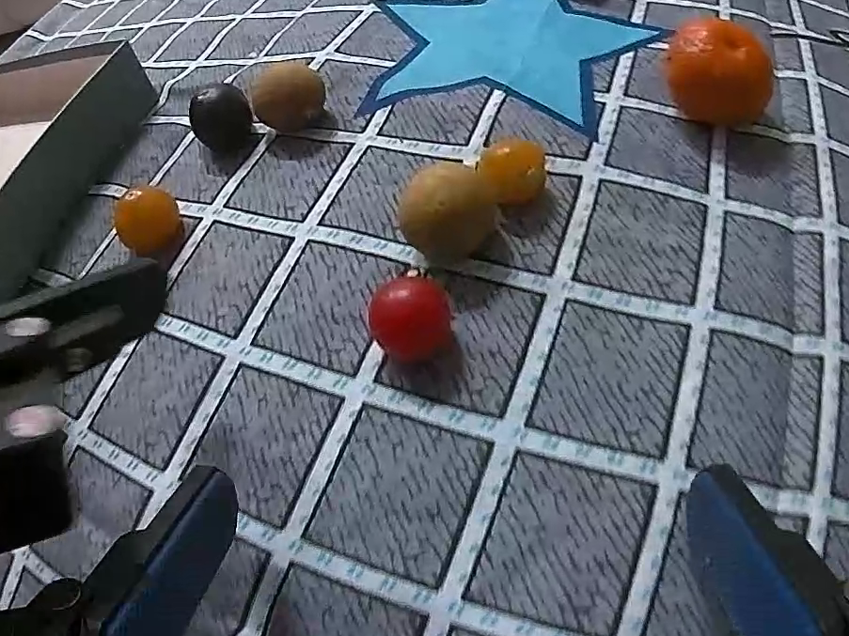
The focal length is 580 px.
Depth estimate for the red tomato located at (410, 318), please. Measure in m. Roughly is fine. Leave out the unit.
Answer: 0.13
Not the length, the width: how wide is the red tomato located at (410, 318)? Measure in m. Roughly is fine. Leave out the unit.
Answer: 0.02
